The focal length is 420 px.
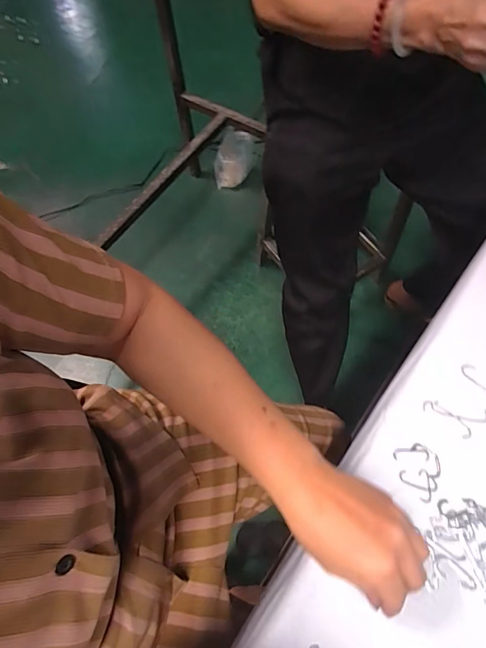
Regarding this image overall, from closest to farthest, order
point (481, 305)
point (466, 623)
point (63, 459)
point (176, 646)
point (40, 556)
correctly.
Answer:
point (40, 556)
point (63, 459)
point (466, 623)
point (176, 646)
point (481, 305)

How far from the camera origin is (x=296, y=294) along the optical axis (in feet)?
2.93

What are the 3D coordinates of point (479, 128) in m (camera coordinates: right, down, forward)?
(0.393, -0.323, 0.707)

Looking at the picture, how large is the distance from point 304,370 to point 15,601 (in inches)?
34.04

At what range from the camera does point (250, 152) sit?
1595 mm

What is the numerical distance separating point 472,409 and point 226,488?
273 millimetres

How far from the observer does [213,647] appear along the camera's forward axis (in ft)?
1.31

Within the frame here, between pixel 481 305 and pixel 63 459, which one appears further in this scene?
pixel 481 305

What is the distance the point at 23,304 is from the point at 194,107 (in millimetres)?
1299

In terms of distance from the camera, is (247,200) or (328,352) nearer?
(328,352)

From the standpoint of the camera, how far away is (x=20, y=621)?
0.21m

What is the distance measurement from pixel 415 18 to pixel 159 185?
0.85 meters

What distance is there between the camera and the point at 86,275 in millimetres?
283

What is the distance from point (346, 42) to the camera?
0.54 m

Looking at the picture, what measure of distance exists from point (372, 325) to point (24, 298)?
1137 millimetres

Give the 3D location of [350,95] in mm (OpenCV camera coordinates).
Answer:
(163, -346, 653)

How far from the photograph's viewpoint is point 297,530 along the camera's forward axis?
0.29m

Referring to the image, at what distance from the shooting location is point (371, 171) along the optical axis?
0.72 metres

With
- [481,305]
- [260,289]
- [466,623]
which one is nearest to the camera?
[466,623]

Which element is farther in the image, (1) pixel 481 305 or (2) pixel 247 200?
(2) pixel 247 200

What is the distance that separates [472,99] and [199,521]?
0.74m

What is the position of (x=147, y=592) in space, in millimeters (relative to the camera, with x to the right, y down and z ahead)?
(-79, 224, 335)

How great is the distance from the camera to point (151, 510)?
0.37 meters
